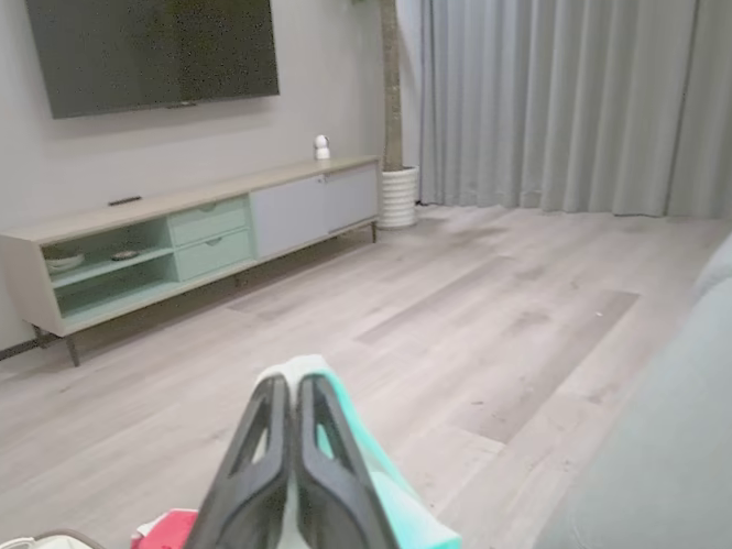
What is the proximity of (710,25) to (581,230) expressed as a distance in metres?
1.21

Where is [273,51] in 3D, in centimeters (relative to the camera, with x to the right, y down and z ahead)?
(-49.1, -115.7, 295.2)

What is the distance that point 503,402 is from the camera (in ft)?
5.19

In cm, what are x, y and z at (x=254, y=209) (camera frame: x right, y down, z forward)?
(-53.2, -30.8, 259.7)

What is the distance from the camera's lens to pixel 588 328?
2.04 meters

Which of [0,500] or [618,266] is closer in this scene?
[0,500]

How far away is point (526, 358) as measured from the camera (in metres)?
1.84

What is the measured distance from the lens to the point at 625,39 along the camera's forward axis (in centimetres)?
349.6

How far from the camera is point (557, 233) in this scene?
3.37 m

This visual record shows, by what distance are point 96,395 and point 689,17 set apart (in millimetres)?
3544

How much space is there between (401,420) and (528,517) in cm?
45.4

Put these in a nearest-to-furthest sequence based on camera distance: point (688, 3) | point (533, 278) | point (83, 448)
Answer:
point (83, 448) < point (533, 278) < point (688, 3)

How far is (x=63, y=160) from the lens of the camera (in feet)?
7.18

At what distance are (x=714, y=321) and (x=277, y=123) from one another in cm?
253.8

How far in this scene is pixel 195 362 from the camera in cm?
193.2

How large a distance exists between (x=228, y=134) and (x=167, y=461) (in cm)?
198.5

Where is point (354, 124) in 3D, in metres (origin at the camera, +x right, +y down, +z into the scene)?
(-0.087, -0.968, 3.731)

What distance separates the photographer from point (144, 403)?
65.54 inches

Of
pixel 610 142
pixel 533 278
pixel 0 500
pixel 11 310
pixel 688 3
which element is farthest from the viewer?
pixel 610 142

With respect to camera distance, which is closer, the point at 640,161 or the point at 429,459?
the point at 429,459

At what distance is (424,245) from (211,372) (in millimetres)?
1772

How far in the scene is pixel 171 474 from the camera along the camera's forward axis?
1.30 meters

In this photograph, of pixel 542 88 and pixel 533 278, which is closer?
pixel 533 278
